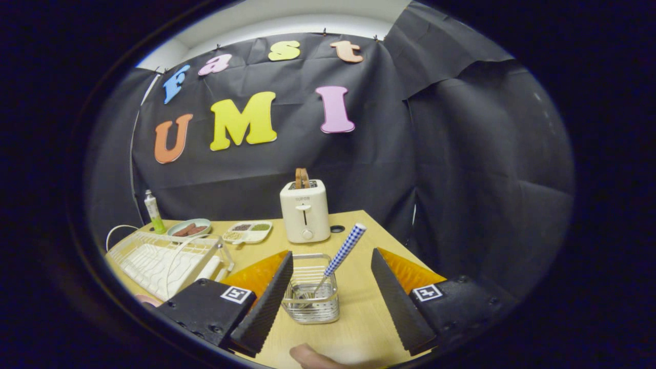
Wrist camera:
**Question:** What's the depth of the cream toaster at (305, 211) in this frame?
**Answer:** It's roughly 15.9 in from the lens.

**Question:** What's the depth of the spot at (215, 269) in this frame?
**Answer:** It's roughly 10.5 in from the lens.

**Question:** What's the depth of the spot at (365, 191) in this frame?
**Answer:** It's roughly 31.4 in from the lens.

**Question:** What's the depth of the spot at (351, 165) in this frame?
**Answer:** It's roughly 30.3 in from the lens.

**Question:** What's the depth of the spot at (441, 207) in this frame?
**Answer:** It's roughly 23.3 in from the lens.

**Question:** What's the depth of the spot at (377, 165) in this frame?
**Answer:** It's roughly 31.0 in from the lens.

